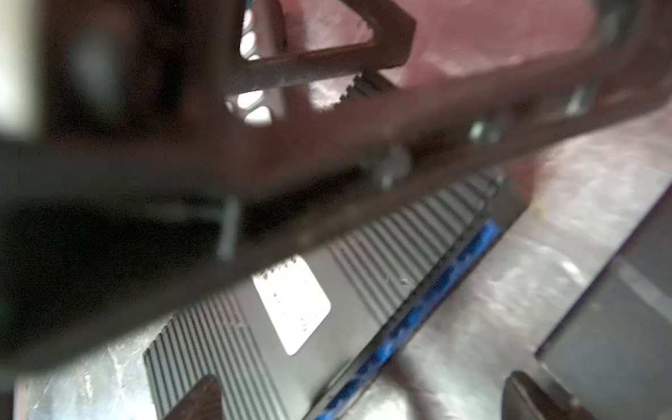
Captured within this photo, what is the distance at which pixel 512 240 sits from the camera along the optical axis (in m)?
0.12

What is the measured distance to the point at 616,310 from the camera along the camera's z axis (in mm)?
75

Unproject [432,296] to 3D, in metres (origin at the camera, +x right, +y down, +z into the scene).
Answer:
(0.028, 0.023, 0.112)

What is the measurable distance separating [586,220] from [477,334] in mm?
44

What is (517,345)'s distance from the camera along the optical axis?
10.8cm

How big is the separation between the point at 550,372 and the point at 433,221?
0.136 ft

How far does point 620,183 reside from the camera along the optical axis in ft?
0.33

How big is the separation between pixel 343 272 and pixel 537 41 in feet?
0.32

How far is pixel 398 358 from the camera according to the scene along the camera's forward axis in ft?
0.42

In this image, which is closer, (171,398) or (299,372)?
(299,372)

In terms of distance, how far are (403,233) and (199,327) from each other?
0.09 metres

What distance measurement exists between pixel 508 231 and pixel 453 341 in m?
0.04

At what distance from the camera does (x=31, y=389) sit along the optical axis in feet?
0.91

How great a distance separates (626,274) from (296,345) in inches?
3.46

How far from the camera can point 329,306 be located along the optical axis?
0.12 m

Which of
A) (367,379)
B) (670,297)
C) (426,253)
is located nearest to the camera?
(670,297)

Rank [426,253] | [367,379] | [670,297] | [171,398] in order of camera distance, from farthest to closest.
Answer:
[171,398], [367,379], [426,253], [670,297]

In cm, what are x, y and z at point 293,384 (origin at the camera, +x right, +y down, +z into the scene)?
(-1.2, 4.7, 11.8)

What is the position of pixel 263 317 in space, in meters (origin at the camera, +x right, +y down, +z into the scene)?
(-0.023, 0.033, 0.132)

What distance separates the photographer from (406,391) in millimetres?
124

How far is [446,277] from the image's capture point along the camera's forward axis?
110 millimetres

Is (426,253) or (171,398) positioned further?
(171,398)
